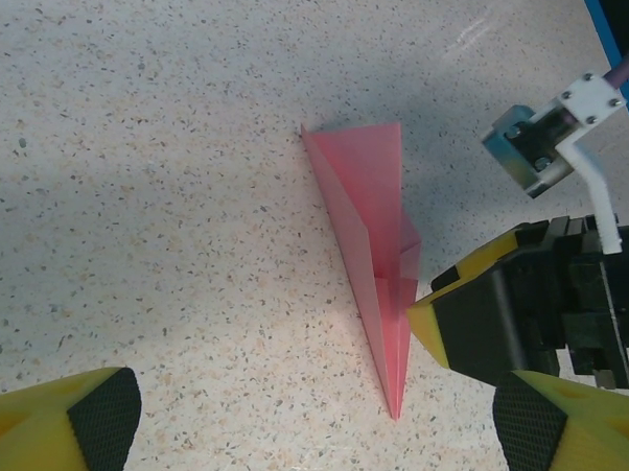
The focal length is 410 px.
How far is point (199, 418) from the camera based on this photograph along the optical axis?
213 mm

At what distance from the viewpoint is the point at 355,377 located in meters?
0.261

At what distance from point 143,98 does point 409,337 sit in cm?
23.4

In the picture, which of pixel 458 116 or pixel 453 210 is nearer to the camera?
pixel 453 210

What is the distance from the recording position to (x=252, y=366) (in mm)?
233

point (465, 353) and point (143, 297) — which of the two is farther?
point (143, 297)

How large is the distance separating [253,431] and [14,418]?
17.4 cm

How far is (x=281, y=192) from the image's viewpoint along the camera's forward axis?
27.6 cm

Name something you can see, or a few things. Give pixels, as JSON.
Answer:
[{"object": "pink-red paper plane", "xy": [368, 231]}]

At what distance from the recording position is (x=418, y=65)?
15.21 inches

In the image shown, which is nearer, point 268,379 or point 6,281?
point 6,281

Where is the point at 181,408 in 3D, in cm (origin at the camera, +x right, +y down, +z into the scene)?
(-7.0, 9.1, 21.0)

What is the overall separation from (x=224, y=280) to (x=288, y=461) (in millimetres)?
109

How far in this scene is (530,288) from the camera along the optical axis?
0.178 meters

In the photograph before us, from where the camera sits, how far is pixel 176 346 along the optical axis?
0.218 metres

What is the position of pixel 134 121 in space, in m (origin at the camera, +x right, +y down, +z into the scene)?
(-0.109, -0.069, 0.243)

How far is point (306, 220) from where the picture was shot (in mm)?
279

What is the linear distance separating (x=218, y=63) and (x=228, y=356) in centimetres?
19.7
